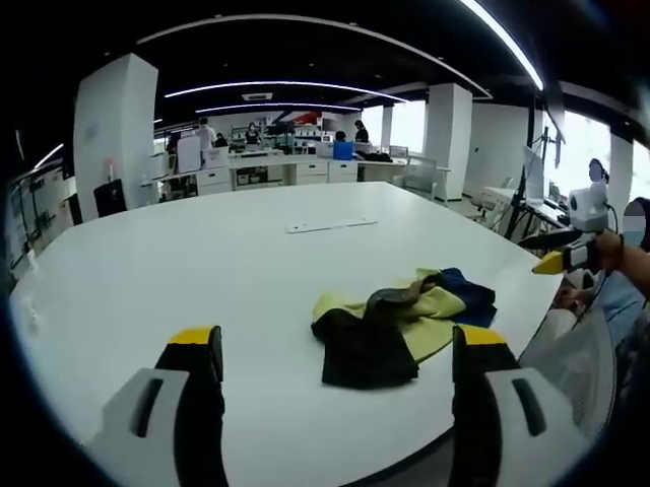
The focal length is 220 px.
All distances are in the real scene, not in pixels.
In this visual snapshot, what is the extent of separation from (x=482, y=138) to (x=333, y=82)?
3910 millimetres

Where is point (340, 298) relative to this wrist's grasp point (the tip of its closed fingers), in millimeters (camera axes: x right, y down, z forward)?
(13, 52, 241)

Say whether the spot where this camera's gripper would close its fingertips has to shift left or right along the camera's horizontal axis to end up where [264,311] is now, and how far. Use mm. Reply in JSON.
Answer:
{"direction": "left", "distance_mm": 113}

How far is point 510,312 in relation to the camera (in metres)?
0.308

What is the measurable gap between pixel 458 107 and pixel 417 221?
438.7 cm

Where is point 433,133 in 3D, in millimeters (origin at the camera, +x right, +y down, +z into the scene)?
(2171, -2345, 3951)

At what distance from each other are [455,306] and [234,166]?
7.730 feet

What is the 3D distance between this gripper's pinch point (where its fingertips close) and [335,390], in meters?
0.160

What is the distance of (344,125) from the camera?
608.4 cm

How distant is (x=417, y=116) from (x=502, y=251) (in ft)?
19.025

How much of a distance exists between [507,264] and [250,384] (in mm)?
673

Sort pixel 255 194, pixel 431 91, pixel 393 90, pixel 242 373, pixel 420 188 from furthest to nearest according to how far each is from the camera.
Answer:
1. pixel 393 90
2. pixel 431 91
3. pixel 420 188
4. pixel 255 194
5. pixel 242 373

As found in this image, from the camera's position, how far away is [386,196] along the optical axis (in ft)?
3.358

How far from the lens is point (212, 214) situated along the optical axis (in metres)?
0.718

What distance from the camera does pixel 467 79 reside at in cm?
281.1

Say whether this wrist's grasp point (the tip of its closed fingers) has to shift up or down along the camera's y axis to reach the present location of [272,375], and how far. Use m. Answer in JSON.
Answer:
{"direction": "down", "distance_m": 0.123}

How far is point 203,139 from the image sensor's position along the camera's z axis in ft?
10.367

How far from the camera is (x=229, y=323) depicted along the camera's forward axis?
29.7 cm

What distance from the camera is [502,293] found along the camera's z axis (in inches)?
14.32

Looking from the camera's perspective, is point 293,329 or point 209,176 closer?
point 293,329

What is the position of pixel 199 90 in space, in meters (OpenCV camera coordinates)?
(-3.233, -3.575, 3.429)

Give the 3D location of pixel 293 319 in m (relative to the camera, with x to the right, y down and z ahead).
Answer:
(-0.066, 0.126, 0.320)

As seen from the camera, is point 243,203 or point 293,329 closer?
point 293,329

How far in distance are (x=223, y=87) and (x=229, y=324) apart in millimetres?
5754

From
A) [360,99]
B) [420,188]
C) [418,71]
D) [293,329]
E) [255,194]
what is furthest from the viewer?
[360,99]

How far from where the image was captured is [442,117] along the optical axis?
360.2 centimetres

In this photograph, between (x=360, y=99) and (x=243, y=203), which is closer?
(x=243, y=203)
